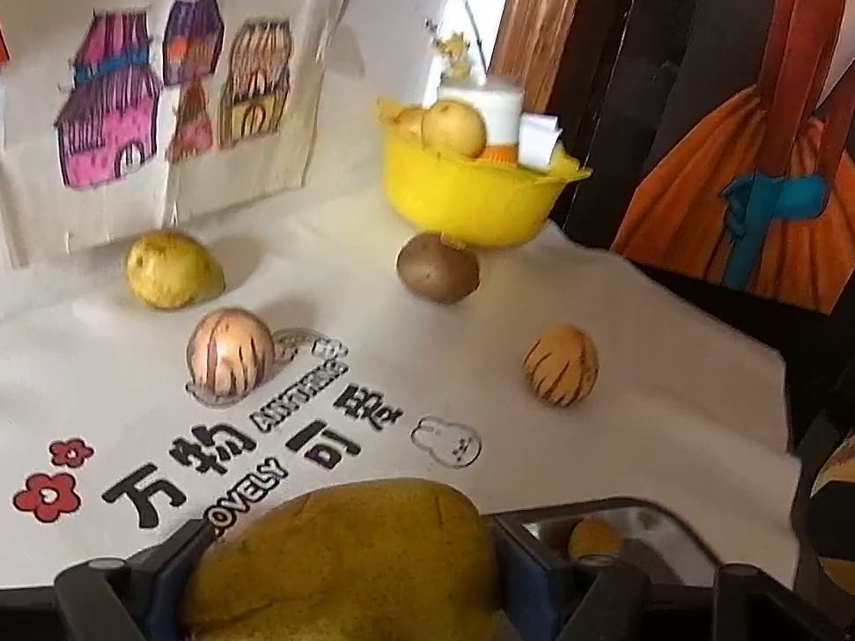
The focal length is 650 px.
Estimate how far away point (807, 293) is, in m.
1.03
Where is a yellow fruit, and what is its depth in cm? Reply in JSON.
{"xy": [170, 268], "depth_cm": 38.8}
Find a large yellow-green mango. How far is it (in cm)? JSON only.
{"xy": [346, 593], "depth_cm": 11.2}
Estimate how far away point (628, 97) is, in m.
0.81
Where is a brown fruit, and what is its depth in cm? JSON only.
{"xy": [438, 268], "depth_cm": 48.5}
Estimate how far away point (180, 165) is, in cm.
42.9
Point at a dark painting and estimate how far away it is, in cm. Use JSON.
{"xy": [786, 73], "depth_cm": 78.4}
